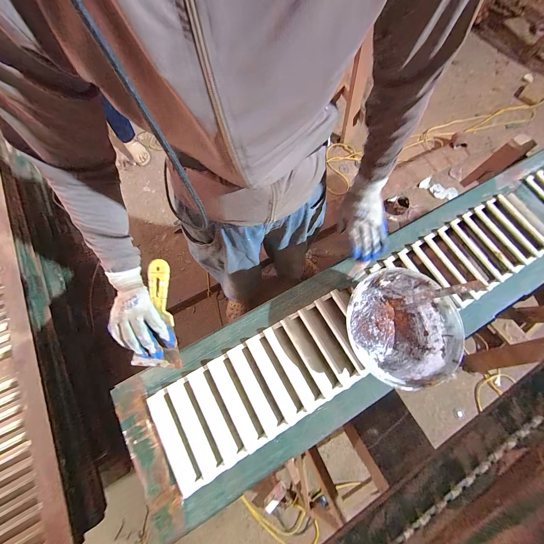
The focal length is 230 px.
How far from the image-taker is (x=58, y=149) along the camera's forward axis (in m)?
0.280

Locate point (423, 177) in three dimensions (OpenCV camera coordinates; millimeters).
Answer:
(909, -568, 1387)

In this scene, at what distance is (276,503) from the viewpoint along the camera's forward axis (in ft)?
3.201

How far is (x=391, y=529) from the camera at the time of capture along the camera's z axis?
0.429 metres

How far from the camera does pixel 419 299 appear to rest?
45.6 centimetres

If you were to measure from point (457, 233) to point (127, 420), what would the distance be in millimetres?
816

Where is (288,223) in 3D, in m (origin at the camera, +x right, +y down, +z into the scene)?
(0.036, -0.104, 0.491)

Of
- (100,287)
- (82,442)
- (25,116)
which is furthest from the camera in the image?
(100,287)

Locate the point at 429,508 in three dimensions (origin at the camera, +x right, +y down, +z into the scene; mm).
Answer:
(302, 453, 442)

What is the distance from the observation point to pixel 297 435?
1.400 feet

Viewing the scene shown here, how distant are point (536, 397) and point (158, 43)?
897 mm

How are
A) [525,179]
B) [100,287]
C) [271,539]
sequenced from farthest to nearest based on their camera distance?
[100,287] > [271,539] > [525,179]

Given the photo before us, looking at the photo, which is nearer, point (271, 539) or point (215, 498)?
point (215, 498)

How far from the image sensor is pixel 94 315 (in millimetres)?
1142

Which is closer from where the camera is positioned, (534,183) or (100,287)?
(534,183)

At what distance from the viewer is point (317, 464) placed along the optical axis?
70.1cm

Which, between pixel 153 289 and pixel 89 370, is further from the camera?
pixel 89 370

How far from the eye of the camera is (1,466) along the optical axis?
2.125ft

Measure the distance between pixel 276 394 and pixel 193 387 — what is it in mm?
162

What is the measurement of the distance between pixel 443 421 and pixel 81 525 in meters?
1.416

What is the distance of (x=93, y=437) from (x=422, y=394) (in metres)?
1.471

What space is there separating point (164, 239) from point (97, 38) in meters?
1.350

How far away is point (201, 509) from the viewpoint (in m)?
0.390
